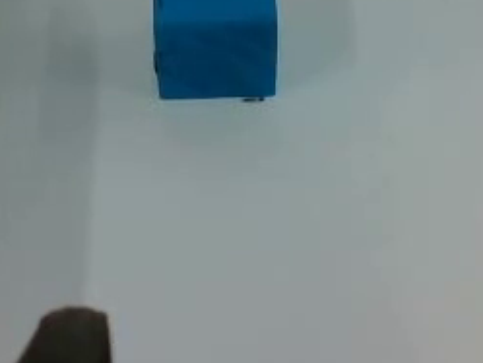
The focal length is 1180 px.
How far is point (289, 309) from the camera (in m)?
0.422
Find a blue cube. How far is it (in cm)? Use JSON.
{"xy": [216, 14], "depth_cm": 45.2}
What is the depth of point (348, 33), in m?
0.504
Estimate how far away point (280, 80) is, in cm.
49.0
